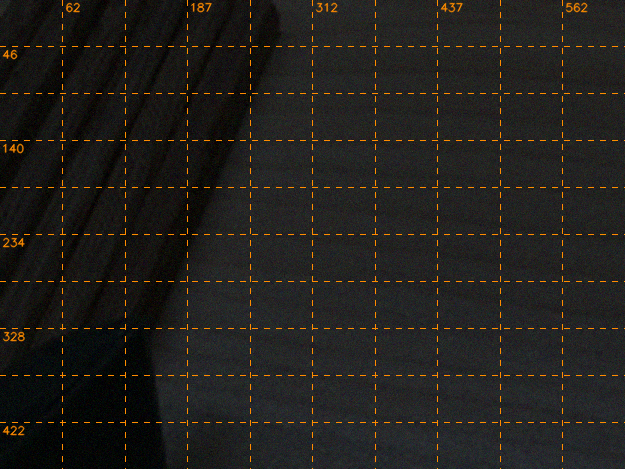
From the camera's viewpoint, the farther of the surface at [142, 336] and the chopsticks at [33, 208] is the chopsticks at [33, 208].
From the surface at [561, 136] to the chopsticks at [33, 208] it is 8.1 centimetres.
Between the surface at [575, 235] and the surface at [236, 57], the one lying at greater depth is the surface at [236, 57].
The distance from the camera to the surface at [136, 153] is 12.1 centimetres.
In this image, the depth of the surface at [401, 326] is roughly 10.6 centimetres.
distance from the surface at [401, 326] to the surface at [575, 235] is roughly 3.0 centimetres
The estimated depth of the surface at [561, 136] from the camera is 11.8 centimetres.
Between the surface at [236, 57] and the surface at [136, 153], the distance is 2.3 centimetres.
